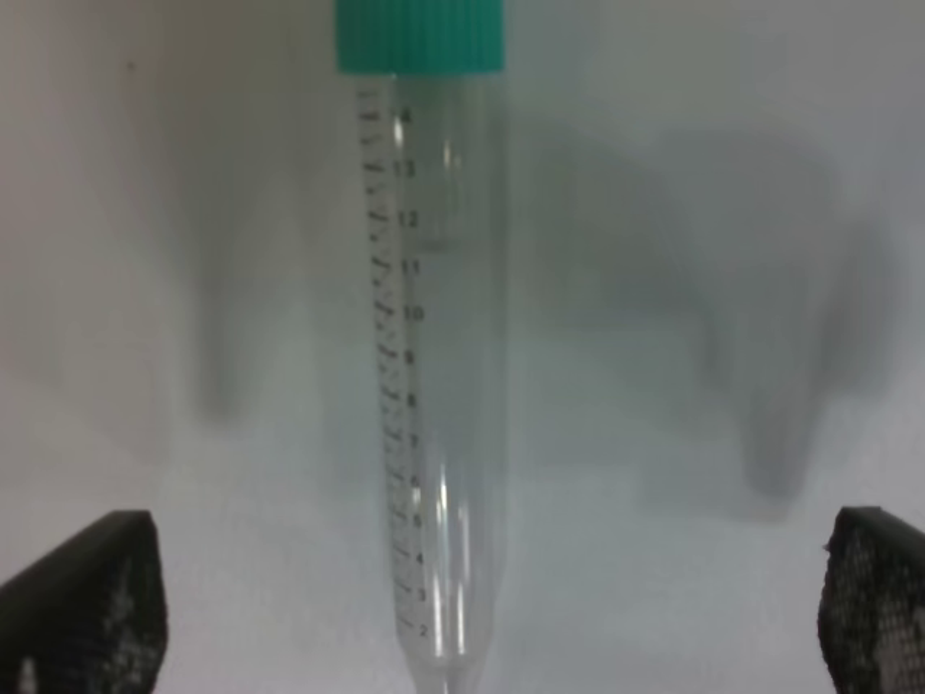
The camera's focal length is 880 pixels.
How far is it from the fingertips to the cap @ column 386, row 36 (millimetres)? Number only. 70
